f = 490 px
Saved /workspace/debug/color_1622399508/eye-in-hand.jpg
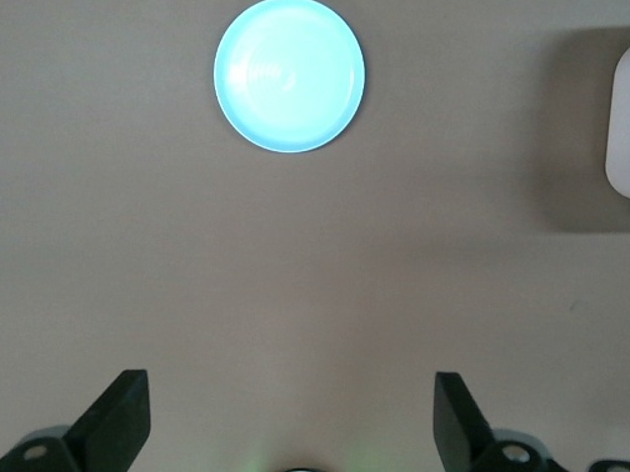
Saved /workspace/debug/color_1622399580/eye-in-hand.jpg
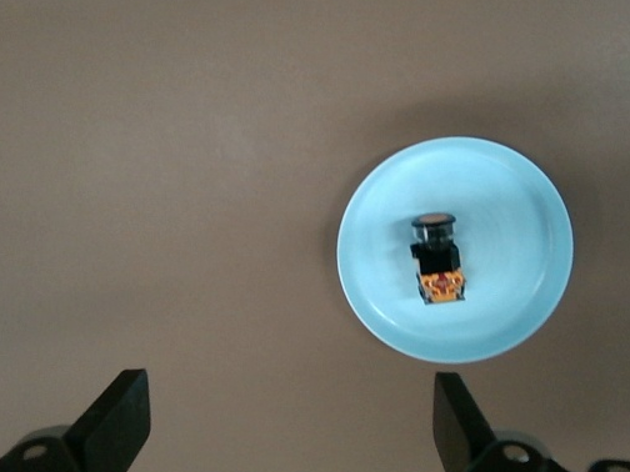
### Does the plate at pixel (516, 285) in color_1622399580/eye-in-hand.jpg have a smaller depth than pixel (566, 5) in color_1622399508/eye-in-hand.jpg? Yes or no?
yes

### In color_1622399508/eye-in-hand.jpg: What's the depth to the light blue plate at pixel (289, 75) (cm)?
59.6

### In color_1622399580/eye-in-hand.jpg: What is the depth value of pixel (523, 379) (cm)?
42.2

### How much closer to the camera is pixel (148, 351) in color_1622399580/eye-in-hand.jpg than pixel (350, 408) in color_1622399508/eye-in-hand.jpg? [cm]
26.3

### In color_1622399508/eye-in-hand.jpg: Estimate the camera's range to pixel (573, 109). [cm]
59.5

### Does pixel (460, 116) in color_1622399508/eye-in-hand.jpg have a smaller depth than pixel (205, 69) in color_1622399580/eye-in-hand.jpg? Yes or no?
no

